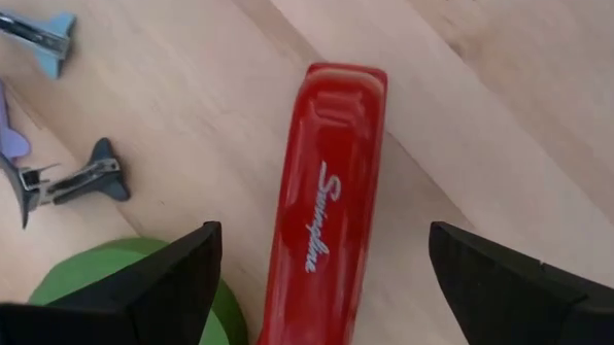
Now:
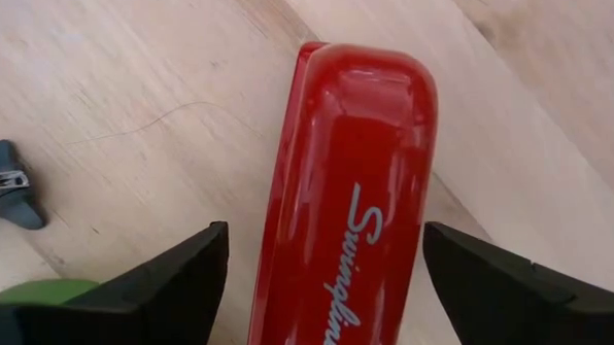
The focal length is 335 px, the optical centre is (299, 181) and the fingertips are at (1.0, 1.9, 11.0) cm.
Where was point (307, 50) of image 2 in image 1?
[312, 69]
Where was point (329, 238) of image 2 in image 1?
[308, 196]
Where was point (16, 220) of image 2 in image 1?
[111, 194]
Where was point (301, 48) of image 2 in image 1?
[309, 67]
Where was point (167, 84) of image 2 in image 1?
[213, 97]
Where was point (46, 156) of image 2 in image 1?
[132, 148]
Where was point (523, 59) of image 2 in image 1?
[488, 69]
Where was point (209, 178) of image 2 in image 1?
[242, 164]
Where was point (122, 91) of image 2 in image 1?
[183, 103]
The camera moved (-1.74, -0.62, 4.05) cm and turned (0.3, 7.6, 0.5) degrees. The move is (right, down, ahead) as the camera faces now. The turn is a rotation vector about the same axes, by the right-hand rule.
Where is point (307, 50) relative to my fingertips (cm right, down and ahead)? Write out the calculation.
In image 1: (312, 69)
Lens distortion: small
Without the rotation = (312, 69) rotated by (-0.3, -7.6, -0.5) degrees = (267, 71)
Parallax in x = 267 - 307 = -40 px
Pixels from centre = 267 - 299 = -32 px
Depth = (focal length · move right - pixels from centre · move ahead) / parallax = (335 · (-1.74) - (-32) · 4.05) / (-40) = (-582.9 - (-129.6)) / (-40) = -453.3 / (-40) = 11.3 cm
Right of the camera = (x - centre x) · depth / focal length = (307 - 299) · 11.3 / 335 = 0.3 cm
Down from the camera = (y - centre y) · depth / focal length = (50 - 181) · 11.3 / 335 = -4.4 cm
Offset = (right, down, depth) - fingertips = (0.3, -4.4, 11.3) - (1.0, 1.9, 11.0) = (-0.7, -6.3, 0.3) cm
Would the fingertips close on that exact spot? no
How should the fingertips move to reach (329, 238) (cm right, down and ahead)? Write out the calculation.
In image 1: (308, 196)
Lens distortion: small
Without the rotation = (308, 196) rotated by (-0.3, -7.6, -0.5) degrees = (264, 198)
Parallax in x = 264 - 329 = -65 px
Pixels from centre = 264 - 299 = -35 px
Depth = (focal length · move right - pixels from centre · move ahead) / parallax = (335 · (-1.74) - (-35) · 4.05) / (-65) = (-582.9 - (-141.75)) / (-65) = -441.15 / (-65) = 6.8 cm
Right of the camera = (x - centre x) · depth / focal length = (329 - 299) · 6.8 / 335 = 0.6 cm
Down from the camera = (y - centre y) · depth / focal length = (238 - 181) · 6.8 / 335 = 1.2 cm
Offset = (right, down, depth) - fingertips = (0.6, 1.2, 6.8) - (1.0, 1.9, 11.0) = (-0.4, -0.7, -4.2) cm
Would the fingertips close on that exact spot? no
